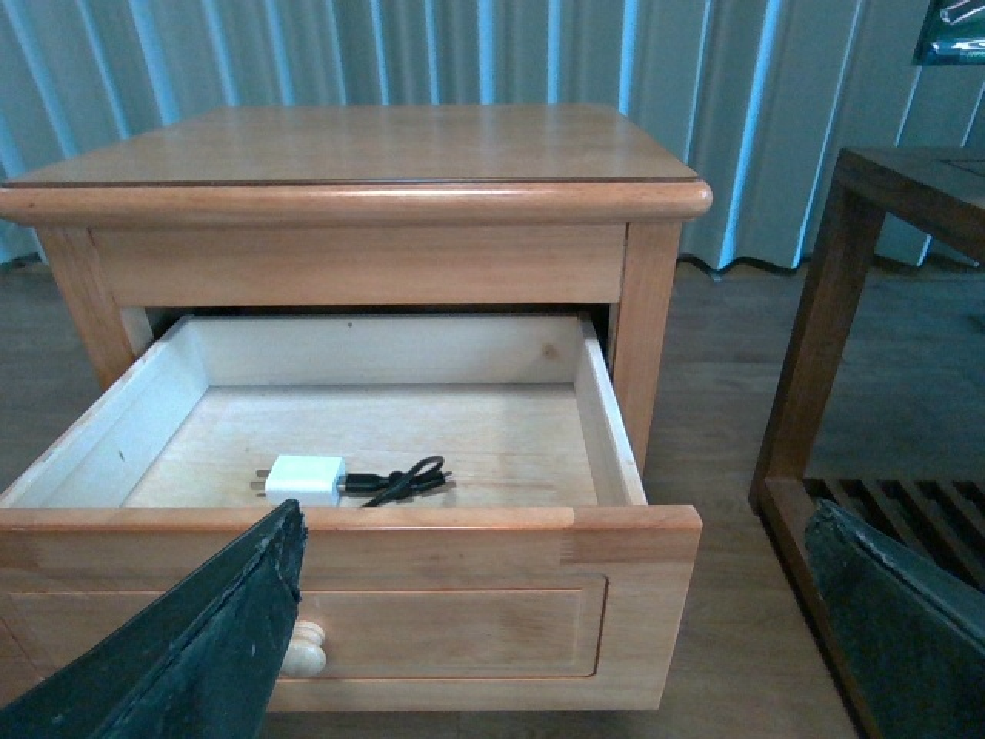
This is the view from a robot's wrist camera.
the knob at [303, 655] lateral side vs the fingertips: left
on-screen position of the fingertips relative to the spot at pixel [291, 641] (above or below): above
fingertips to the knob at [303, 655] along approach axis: 10.3 centimeters
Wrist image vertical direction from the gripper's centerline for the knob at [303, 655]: down
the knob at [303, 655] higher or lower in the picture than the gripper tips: lower
